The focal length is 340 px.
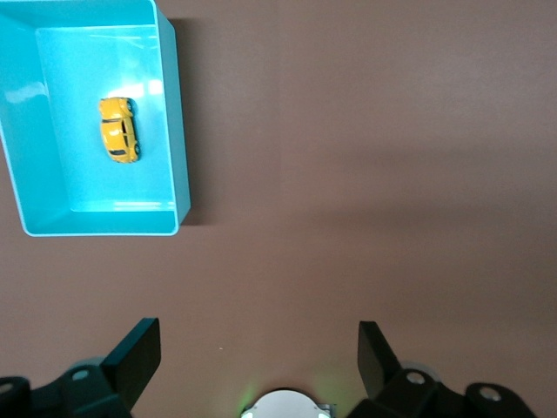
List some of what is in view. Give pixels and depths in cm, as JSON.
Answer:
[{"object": "car", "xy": [118, 142], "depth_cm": 53.6}]

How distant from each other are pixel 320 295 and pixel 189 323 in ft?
0.87

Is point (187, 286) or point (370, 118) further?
point (187, 286)

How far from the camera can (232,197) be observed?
0.59 meters

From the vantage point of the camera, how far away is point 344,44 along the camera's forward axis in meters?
0.52

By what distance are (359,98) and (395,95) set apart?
0.06m

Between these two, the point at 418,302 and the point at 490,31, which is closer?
the point at 490,31

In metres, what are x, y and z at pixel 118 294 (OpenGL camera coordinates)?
(-0.316, -0.160, -0.652)

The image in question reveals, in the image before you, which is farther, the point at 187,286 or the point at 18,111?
the point at 187,286

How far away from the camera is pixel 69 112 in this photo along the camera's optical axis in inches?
22.08

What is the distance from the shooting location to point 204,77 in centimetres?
53.9

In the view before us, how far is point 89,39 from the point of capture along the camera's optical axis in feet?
1.73

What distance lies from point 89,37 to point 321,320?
0.63 metres

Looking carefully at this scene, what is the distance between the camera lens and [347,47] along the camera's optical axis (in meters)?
0.52

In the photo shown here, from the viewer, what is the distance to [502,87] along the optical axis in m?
0.53

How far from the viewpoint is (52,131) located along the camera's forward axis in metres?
0.56

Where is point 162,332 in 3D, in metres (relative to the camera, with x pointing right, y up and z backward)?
(-0.239, -0.240, -0.674)

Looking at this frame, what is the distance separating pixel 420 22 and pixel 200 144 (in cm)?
39.4
